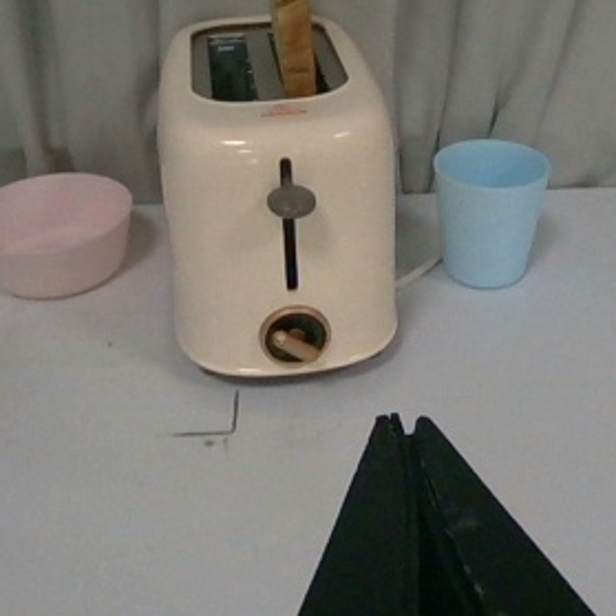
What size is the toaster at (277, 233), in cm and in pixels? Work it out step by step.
Actual size ≈ 20.6 cm
Opposite edges: (275, 49), (279, 376)
Apparent size = √((279 - 275)² + (376 - 49)²) = 327 px
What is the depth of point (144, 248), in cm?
65.8
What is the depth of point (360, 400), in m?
0.506
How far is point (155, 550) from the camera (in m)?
0.416
